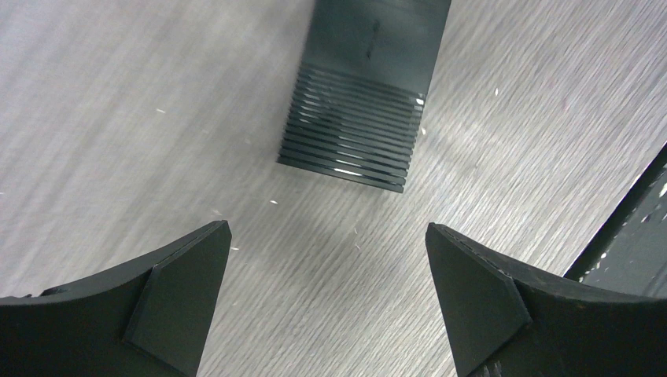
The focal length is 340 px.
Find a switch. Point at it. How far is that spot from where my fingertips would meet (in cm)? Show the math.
Where the fingertips would meet: at (326, 231), depth ≈ 14.9 cm
Switch: at (358, 118), depth ≈ 16.6 cm
Forward = object depth - fingertip depth = 16.6 - 14.9 = 1.7 cm
Right of the fingertips ≈ 1.5 cm
Down from the fingertips ≈ -5.3 cm
Total distance = sqrt(forward^2 + right^2 + down^2) = sqrt(1.7^2 + 1.5^2 + (-5.3)^2) = 5.8 cm
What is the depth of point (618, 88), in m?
0.205
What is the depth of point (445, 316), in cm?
12.8
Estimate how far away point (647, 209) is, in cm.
21.2
